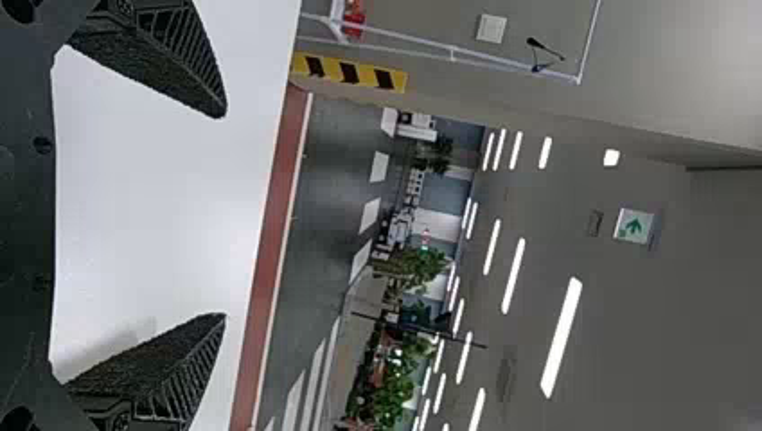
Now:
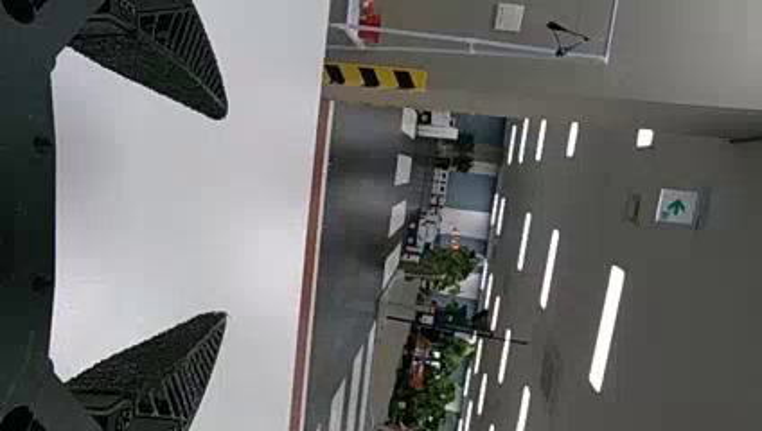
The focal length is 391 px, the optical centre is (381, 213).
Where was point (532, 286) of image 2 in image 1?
[496, 292]
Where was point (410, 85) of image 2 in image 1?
[390, 85]
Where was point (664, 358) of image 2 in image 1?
[610, 369]
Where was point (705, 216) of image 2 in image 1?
[658, 238]
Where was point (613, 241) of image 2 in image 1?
[576, 254]
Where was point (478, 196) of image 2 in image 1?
[452, 199]
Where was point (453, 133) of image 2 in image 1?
[432, 135]
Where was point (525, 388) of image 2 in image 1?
[481, 390]
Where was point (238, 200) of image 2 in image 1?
[185, 194]
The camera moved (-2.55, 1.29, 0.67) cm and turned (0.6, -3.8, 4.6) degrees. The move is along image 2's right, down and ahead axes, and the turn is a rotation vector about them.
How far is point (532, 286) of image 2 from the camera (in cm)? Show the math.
In image 1: (496, 292)
Lens distortion: small
Without the rotation = (496, 292) rotated by (-0.6, 3.8, -4.6) degrees = (531, 287)
Shift in x = 531 - 532 = -1 px, too small to triangulate
Depth ~ 700.4 cm
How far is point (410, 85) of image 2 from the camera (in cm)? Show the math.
In image 1: (390, 85)
Lens distortion: small
Without the rotation = (390, 85) rotated by (-0.6, 3.8, -4.6) degrees = (406, 88)
Shift in x = 406 - 410 = -4 px, too small to triangulate
Depth ~ 201.3 cm
